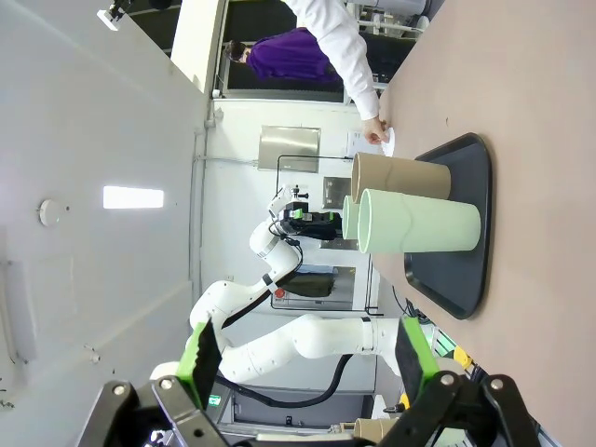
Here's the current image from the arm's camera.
**Determine whether the spot at <191, 426> is located at a distance greater than 10 cm from the camera.
A. Yes
B. No**
B

**Determine whether the spot at <177, 219> is located at a distance greater than 600 cm from the camera.
A. No
B. Yes**
A

**Determine whether the spot at <417, 373> is located at a distance greater than 6 cm from the camera.
A. Yes
B. No**
A

**Determine whether the spot at <131, 121> is located at a distance greater than 200 cm from the camera.
A. No
B. Yes**
B

**Determine whether the spot at <364, 392> is located at a distance greater than 700 cm from the camera.
A. Yes
B. No**
B

